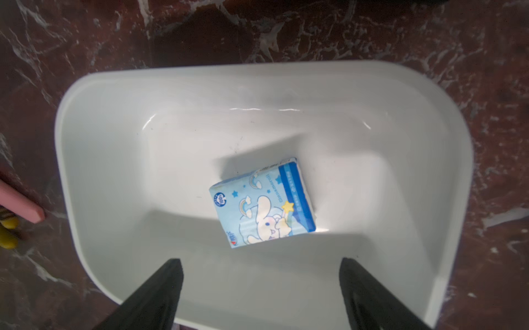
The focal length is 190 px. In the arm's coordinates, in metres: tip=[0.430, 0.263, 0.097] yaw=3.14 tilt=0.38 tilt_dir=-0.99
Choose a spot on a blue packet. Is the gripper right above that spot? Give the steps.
Blue packet: at (263, 202)
Going straight down, the gripper lands at: (274, 224)
Offset right in the image ≈ -0.009 m
Offset up in the image ≈ 0.016 m
Image right, in the arm's axes = (cos(yaw), sin(yaw)) = (cos(3.14), sin(3.14)) = (-1.000, 0.002)
Image up, in the arm's axes = (-sin(yaw), cos(yaw)) = (-0.002, -1.000)
Move = offset right × image right + offset up × image up = -0.009 × (-1.000, 0.002) + 0.016 × (-0.002, -1.000) = (0.009, -0.016) m
Goal = tip + move = (0.430, 0.263) + (0.009, -0.016) = (0.439, 0.247) m
Length of the move = √(0.009² + (-0.016)²) = 0.018 m
Lined up (within 0.02 m)? 0.018 < 0.02, so yes
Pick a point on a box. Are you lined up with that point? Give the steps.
Box: at (114, 137)
Going straight down, the gripper lands at: (274, 224)
Offset right in the image ≈ -0.152 m
Offset up in the image ≈ 0.060 m
Image right, in the arm's axes = (cos(yaw), sin(yaw)) = (cos(3.14), sin(3.14)) = (-1.000, 0.002)
Image up, in the arm's axes = (-sin(yaw), cos(yaw)) = (-0.002, -1.000)
Move = offset right × image right + offset up × image up = -0.152 × (-1.000, 0.002) + 0.060 × (-0.002, -1.000) = (0.152, -0.060) m
Goal = tip + move = (0.430, 0.263) + (0.152, -0.060) = (0.582, 0.203) m
Length of the move = √(0.152² + (-0.060)²) = 0.163 m
Lined up (within 0.02 m)? 0.163 ≥ 0.02, so no
